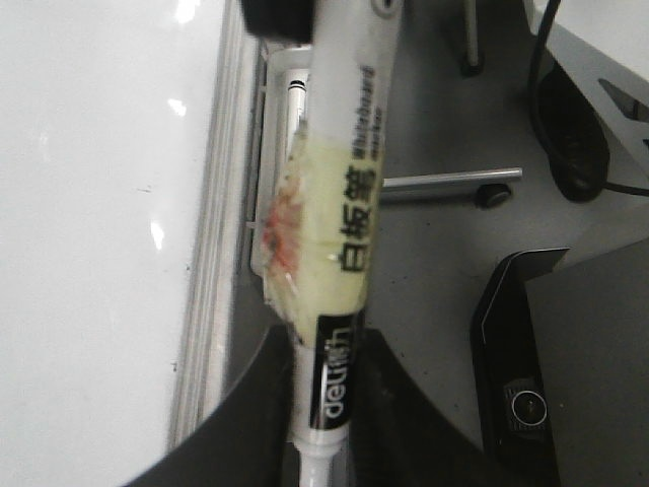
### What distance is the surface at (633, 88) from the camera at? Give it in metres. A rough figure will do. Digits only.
0.35

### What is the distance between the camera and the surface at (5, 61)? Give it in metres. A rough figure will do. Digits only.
0.18

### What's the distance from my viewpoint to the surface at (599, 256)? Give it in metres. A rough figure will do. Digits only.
0.56

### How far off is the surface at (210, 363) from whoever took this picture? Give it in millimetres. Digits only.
185

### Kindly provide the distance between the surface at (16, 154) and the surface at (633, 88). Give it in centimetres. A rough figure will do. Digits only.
37

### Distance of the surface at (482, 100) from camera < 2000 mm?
yes

